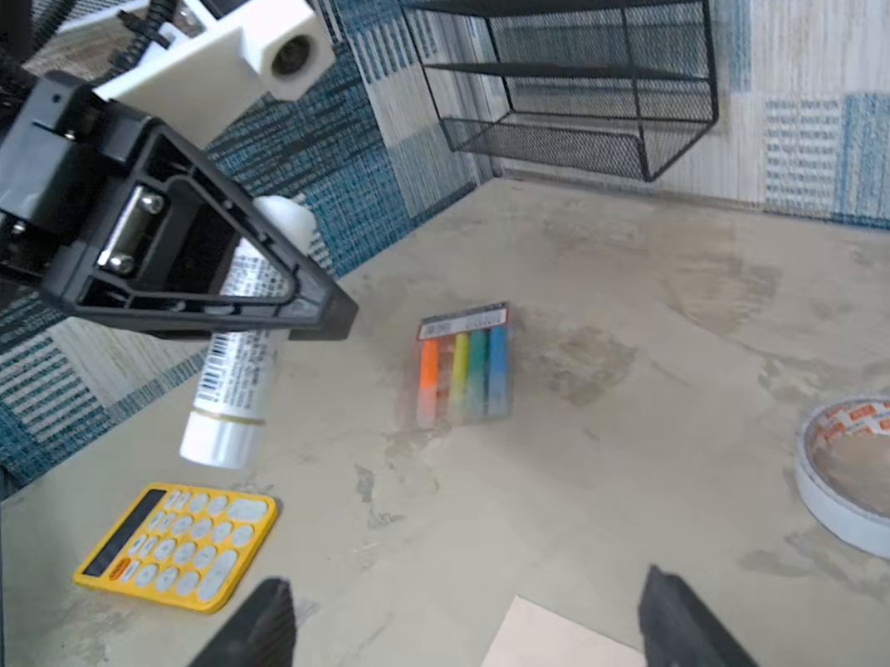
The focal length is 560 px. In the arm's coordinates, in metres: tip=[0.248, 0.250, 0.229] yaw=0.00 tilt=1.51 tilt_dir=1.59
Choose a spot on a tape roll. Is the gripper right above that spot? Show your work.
Tape roll: at (863, 414)
Going straight down, the gripper lands: below the image
Offset right in the image ≈ 0.196 m
Offset up in the image ≈ 0.201 m
Image right, in the arm's axes = (cos(yaw), sin(yaw)) = (cos(0.00), sin(0.00)) = (1.000, 0.000)
Image up, in the arm's axes = (-sin(yaw), cos(yaw)) = (0.000, 1.000)
Move = offset right * image right + offset up * image up = 0.196 * (1.000, 0.000) + 0.201 * (0.000, 1.000) = (0.196, 0.201) m
Target = tip + move = (0.248, 0.250) + (0.196, 0.201) = (0.444, 0.451) m
Length of the move = sqrt(0.196^2 + 0.201^2) = 0.281 m
Lined up (within 0.02 m)? 0.281 >= 0.02, so no
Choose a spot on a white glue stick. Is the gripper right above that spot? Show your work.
White glue stick: at (238, 369)
Going straight down, the gripper lands: below the image
Offset right in the image ≈ -0.081 m
Offset up in the image ≈ 0.099 m
Image right, in the arm's axes = (cos(yaw), sin(yaw)) = (cos(0.00), sin(0.00)) = (1.000, 0.000)
Image up, in the arm's axes = (-sin(yaw), cos(yaw)) = (0.000, 1.000)
Move = offset right * image right + offset up * image up = -0.081 * (1.000, 0.000) + 0.099 * (0.000, 1.000) = (-0.081, 0.099) m
Target = tip + move = (0.248, 0.250) + (-0.081, 0.099) = (0.167, 0.349) m
Length of the move = sqrt((-0.081)^2 + 0.099^2) = 0.128 m
Lined up (within 0.02 m)? 0.128 >= 0.02, so no
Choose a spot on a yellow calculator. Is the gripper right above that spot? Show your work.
Yellow calculator: at (177, 552)
Going straight down, the gripper lands: below the image
Offset right in the image ≈ -0.277 m
Offset up in the image ≈ 0.214 m
Image right, in the arm's axes = (cos(yaw), sin(yaw)) = (cos(0.00), sin(0.00)) = (1.000, 0.000)
Image up, in the arm's axes = (-sin(yaw), cos(yaw)) = (0.000, 1.000)
Move = offset right * image right + offset up * image up = -0.277 * (1.000, 0.000) + 0.214 * (0.000, 1.000) = (-0.277, 0.214) m
Target = tip + move = (0.248, 0.250) + (-0.277, 0.214) = (-0.029, 0.464) m
Length of the move = sqrt((-0.277)^2 + 0.214^2) = 0.350 m
Lined up (within 0.02 m)? 0.350 >= 0.02, so no
